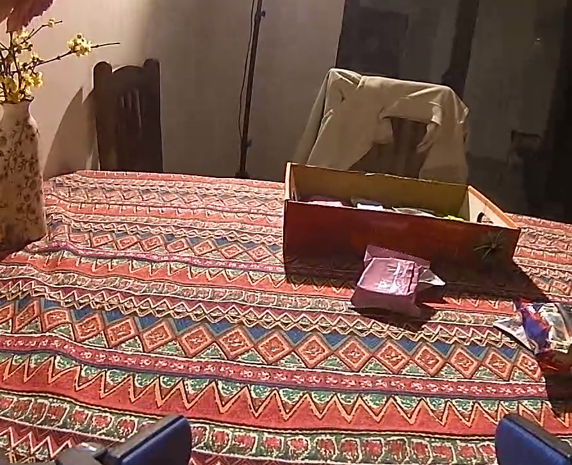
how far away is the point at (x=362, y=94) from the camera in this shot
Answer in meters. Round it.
1.49 m.

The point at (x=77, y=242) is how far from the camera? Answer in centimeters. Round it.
60 cm.

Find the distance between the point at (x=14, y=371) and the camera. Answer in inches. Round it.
14 in.

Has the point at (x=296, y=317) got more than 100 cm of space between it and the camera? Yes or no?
No.

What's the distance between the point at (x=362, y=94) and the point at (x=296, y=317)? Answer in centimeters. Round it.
117 cm.

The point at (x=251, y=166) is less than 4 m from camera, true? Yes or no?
Yes.

